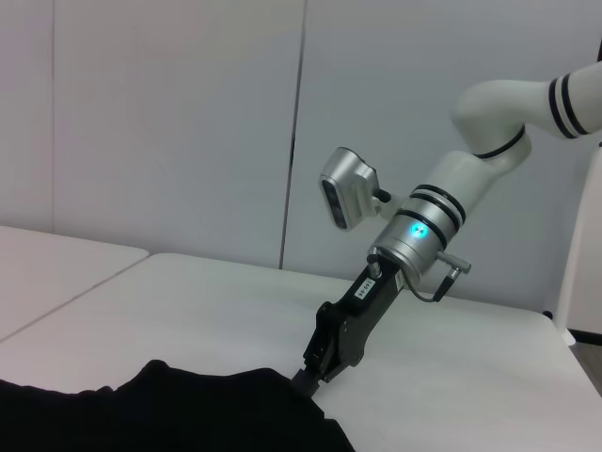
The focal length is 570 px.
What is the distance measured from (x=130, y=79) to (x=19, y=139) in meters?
0.206

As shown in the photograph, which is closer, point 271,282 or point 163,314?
point 163,314

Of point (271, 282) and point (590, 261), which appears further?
point (590, 261)

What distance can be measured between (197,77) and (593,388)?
2.034 feet

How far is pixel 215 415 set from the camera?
44.6 cm

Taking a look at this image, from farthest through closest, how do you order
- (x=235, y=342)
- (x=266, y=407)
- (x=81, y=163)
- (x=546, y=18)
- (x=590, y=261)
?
(x=590, y=261) → (x=81, y=163) → (x=546, y=18) → (x=235, y=342) → (x=266, y=407)

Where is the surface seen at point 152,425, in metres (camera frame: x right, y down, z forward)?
(-0.105, 0.145, 0.428)

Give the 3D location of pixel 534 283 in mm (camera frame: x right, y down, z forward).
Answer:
(329, 75, 792)

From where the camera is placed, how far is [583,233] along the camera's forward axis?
2.260m

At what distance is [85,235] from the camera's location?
0.900 m

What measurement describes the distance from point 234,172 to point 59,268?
26.9 cm

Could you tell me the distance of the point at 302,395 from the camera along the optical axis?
18.74 inches

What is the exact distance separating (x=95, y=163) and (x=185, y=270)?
0.227 meters

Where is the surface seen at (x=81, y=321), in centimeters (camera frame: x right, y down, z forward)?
(-22.6, 9.8, 61.1)

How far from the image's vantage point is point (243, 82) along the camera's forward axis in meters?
0.802

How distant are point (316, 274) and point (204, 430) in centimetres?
43.8

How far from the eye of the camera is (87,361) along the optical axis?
1.748 ft

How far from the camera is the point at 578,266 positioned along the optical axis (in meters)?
2.292

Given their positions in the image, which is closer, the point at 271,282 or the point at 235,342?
the point at 235,342

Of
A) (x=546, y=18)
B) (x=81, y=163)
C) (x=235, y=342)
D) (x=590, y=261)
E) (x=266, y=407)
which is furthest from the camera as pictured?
(x=590, y=261)

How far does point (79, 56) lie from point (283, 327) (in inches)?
19.85

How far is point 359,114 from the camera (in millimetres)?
783

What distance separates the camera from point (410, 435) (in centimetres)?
46.8
